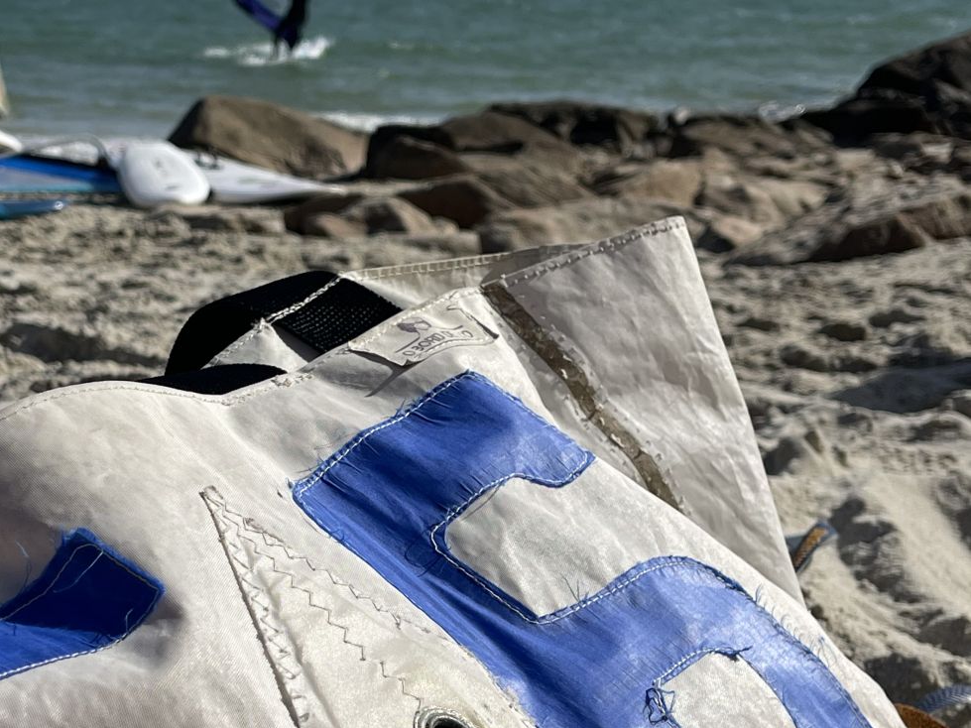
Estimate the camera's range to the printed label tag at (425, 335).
Around 91.4 centimeters.
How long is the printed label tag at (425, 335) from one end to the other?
Estimated 6.0 centimeters.
